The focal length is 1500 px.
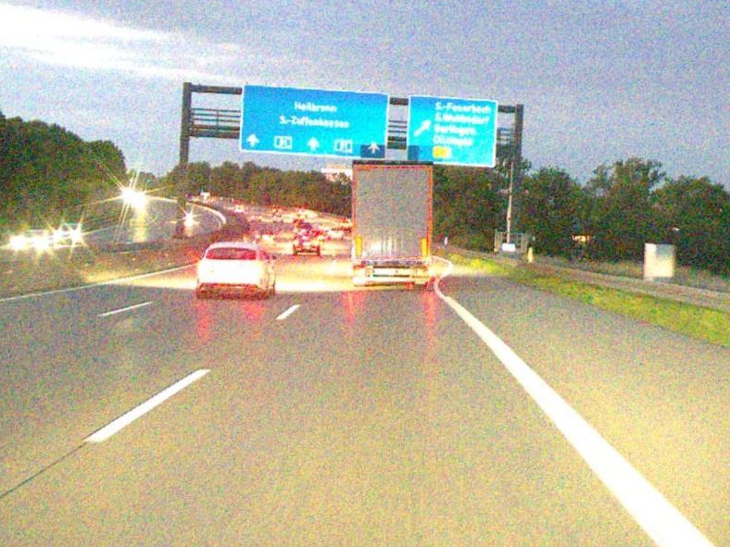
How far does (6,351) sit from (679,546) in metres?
14.9

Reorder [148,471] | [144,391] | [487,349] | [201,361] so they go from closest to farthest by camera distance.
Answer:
[148,471]
[144,391]
[201,361]
[487,349]

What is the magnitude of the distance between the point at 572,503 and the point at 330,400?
6129 mm

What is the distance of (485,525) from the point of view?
8325 mm

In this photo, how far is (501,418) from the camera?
13.4m

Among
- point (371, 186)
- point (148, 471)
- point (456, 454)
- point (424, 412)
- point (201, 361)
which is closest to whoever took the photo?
point (148, 471)

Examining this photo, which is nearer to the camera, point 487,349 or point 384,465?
point 384,465

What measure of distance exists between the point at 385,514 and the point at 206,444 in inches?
129

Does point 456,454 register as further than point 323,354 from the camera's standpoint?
No

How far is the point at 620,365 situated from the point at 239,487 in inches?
419

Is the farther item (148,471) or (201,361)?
(201,361)

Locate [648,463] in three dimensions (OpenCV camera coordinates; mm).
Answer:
(2032, 1303, 10675)

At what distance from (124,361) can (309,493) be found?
1050cm

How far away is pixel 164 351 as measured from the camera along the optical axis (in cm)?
2121

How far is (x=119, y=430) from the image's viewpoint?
1245cm

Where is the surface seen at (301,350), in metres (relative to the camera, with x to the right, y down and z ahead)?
(-0.91, 1.06, 21.84)

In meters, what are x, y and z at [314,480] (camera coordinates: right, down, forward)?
(-0.33, 1.30, 9.92)

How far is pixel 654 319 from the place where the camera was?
99.1ft

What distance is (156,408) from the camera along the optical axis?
14.1m

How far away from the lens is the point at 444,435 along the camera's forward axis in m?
12.1

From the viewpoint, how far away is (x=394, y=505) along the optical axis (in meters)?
8.93

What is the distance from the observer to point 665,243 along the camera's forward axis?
125 feet

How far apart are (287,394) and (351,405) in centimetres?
136
